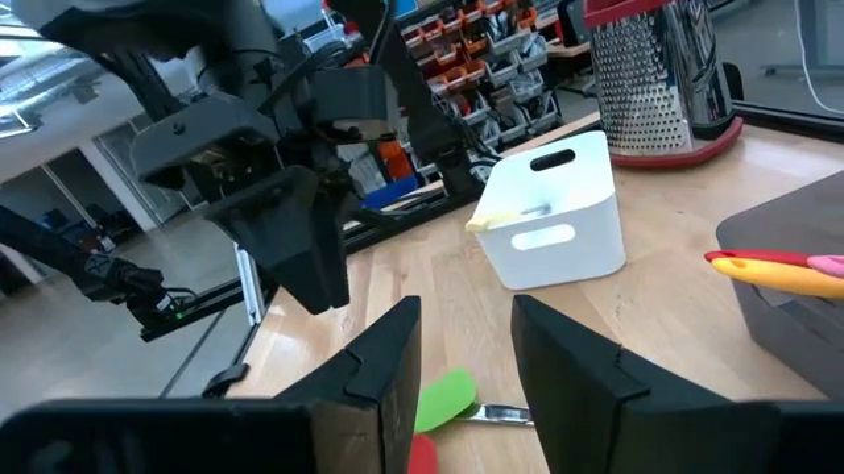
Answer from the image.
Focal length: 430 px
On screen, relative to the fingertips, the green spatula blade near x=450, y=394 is lower.
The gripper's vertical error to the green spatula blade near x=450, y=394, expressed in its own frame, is 186 millimeters down.
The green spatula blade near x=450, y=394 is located 264 millimeters from the end effector's fingertips.
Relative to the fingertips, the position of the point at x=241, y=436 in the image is lower.
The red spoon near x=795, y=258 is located 207 millimeters from the end effector's fingertips.
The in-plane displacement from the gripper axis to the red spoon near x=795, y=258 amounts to 177 millimeters right and 29 millimeters down.
